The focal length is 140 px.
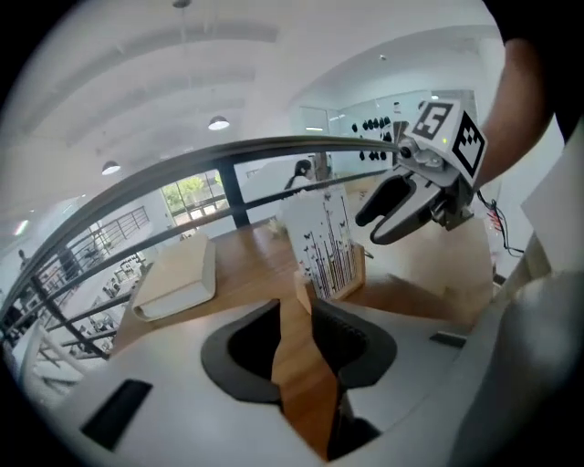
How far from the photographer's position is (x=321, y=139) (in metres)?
0.57

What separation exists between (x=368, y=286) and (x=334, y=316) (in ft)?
0.48

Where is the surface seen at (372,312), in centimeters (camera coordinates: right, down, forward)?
(4.4, 4.4, 6.4)

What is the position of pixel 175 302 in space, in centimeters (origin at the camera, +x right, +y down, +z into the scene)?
(-19.3, 11.7, 17.4)

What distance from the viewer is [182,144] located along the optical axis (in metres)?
3.65

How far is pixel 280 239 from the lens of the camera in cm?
34.9

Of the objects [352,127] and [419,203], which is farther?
[352,127]

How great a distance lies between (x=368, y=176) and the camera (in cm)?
86.2

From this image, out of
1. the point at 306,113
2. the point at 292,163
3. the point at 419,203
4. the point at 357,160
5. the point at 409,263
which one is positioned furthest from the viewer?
the point at 357,160

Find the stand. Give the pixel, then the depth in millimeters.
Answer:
(359,266), 173 millimeters

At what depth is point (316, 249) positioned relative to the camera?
0.14 metres

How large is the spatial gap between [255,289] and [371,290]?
181 mm

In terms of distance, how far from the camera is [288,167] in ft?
6.70

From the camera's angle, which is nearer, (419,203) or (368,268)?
(419,203)

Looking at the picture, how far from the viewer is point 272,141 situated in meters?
0.47

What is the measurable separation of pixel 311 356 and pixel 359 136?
4346 millimetres

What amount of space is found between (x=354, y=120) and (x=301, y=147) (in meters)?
3.93

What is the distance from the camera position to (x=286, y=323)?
0.16 meters
